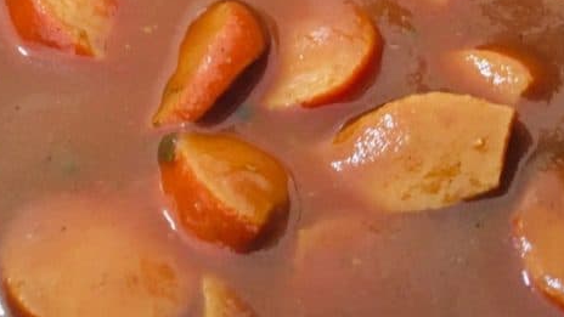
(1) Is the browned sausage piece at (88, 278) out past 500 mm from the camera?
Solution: no
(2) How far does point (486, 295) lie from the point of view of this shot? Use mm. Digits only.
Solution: 327
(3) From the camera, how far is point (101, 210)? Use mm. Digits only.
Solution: 334
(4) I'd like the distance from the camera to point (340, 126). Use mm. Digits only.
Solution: 346
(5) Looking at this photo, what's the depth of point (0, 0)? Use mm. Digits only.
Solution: 362
